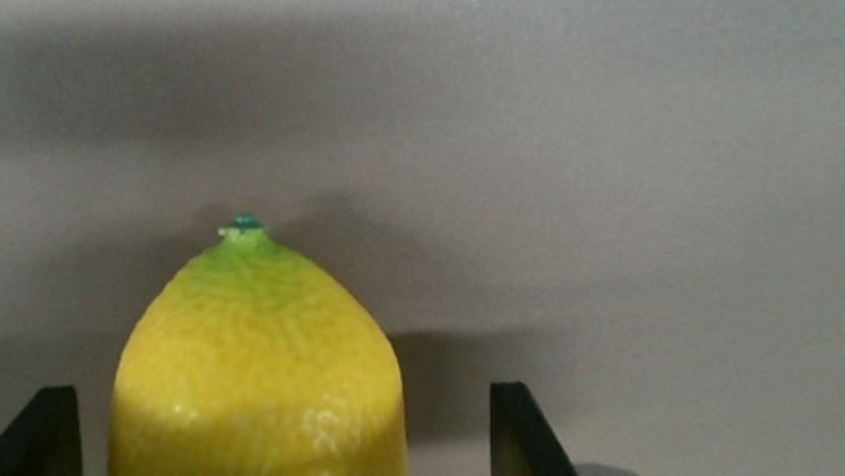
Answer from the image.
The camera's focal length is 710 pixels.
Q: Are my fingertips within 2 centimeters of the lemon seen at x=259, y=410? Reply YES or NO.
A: NO
